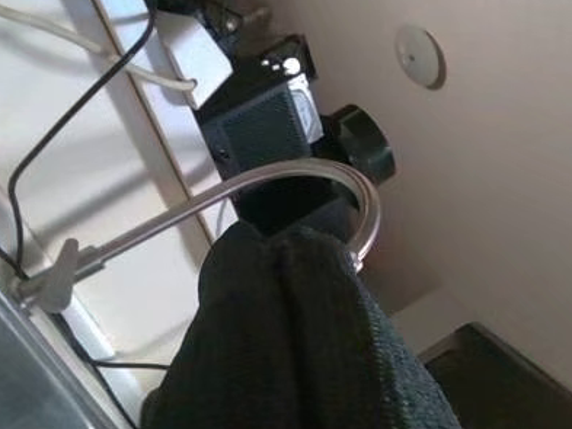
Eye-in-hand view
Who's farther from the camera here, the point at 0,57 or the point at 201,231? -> point at 201,231
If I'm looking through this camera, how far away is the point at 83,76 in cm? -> 53.2
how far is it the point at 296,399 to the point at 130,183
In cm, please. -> 56.8
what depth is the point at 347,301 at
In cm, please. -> 7.1
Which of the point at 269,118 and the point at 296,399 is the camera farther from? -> point at 269,118
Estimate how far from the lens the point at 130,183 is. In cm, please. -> 60.3
